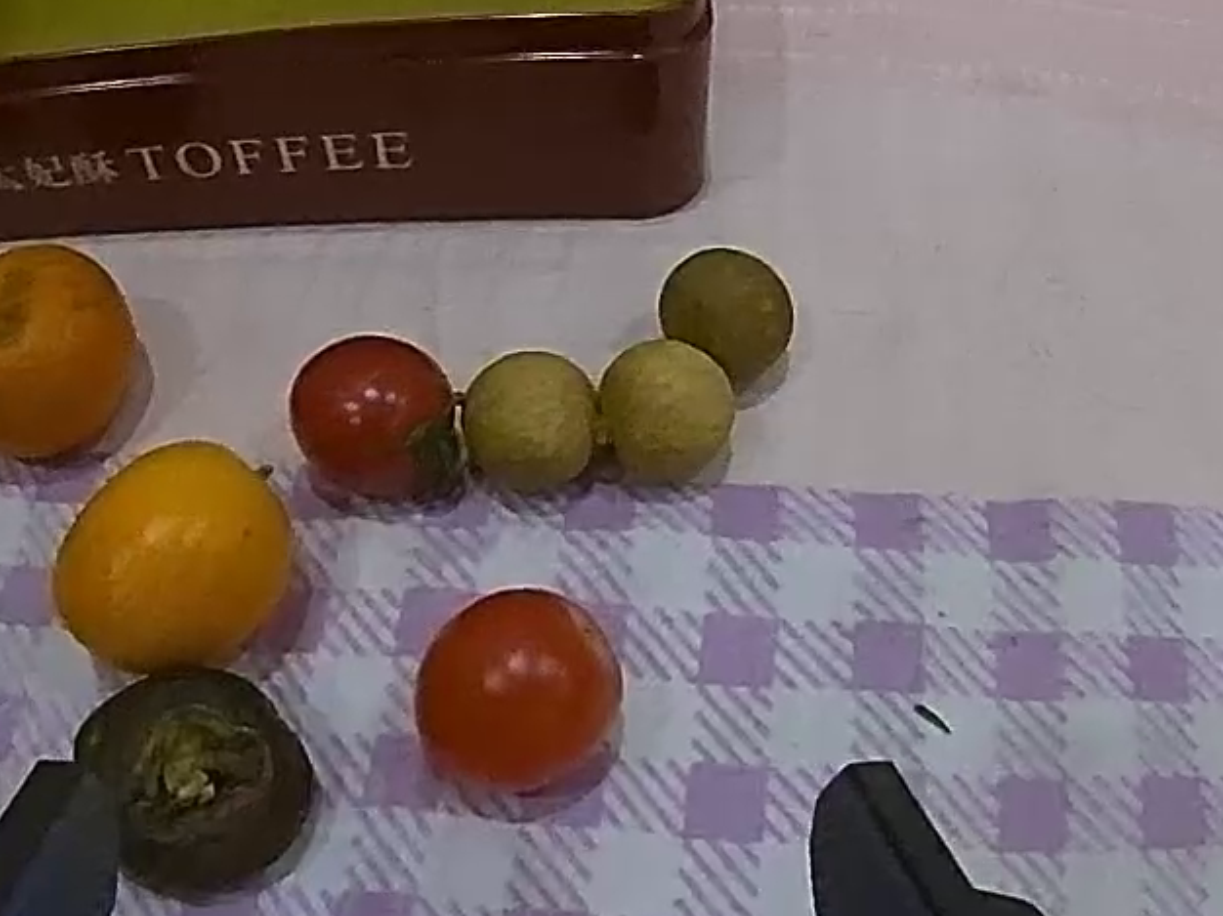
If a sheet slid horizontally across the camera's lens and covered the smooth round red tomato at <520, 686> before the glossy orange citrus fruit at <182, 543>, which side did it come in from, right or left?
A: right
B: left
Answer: A
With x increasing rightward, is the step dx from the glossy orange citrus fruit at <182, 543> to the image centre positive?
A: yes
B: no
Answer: A
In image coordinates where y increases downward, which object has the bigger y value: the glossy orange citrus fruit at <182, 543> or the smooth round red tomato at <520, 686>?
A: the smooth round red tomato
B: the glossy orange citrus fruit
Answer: A
